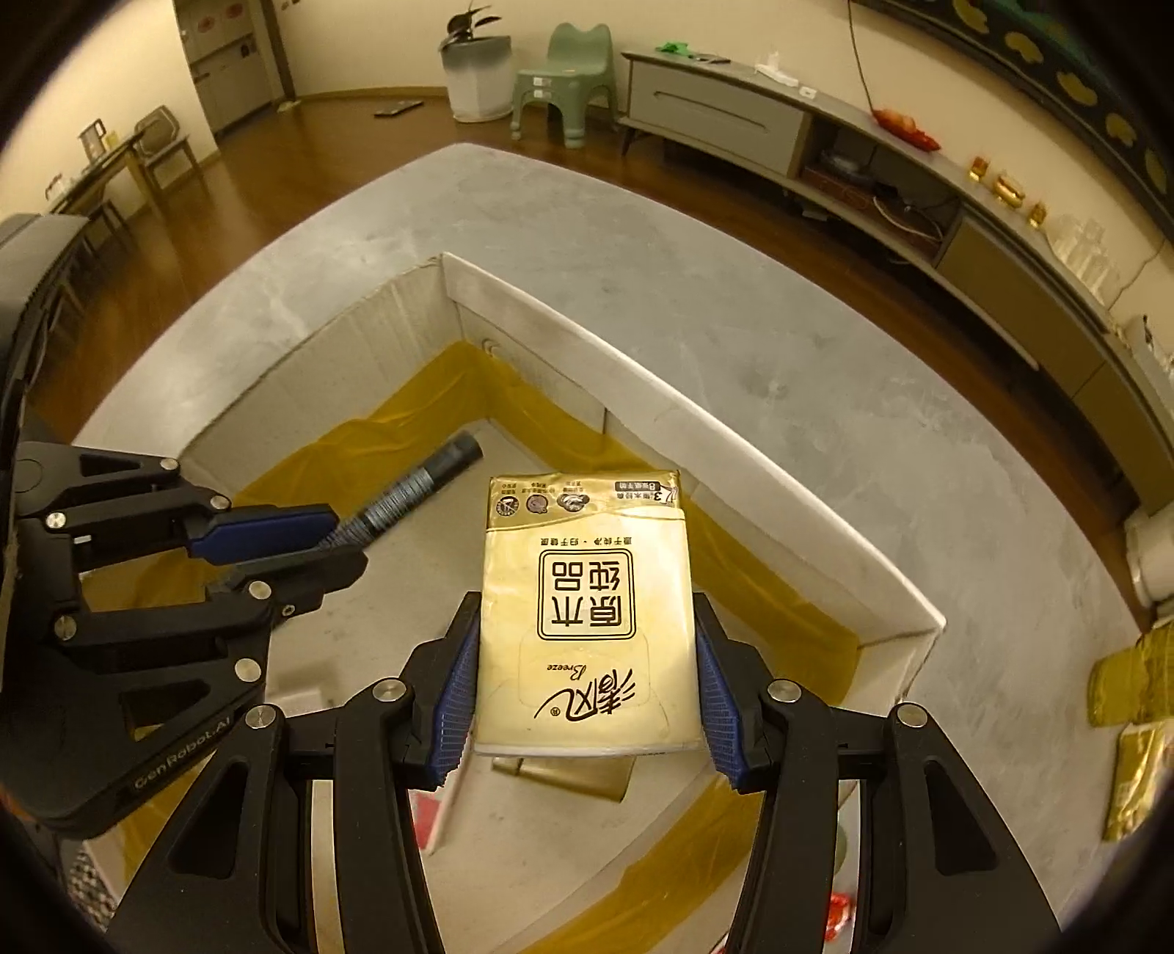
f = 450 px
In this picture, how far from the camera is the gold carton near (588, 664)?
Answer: 9.6 cm.
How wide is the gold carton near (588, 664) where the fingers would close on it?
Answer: 5.0 cm.
